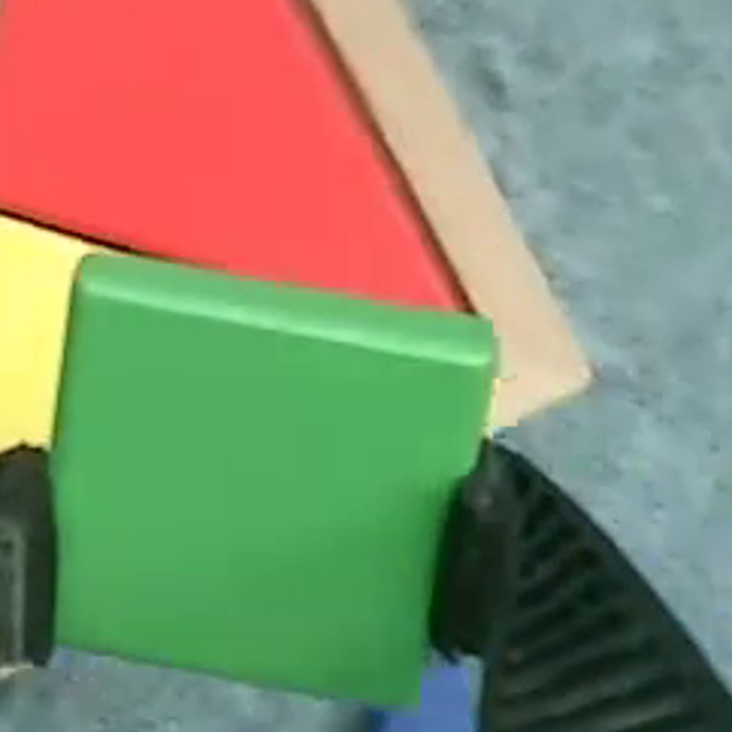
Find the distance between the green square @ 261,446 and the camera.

11.9 centimetres

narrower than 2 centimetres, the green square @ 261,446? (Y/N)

N

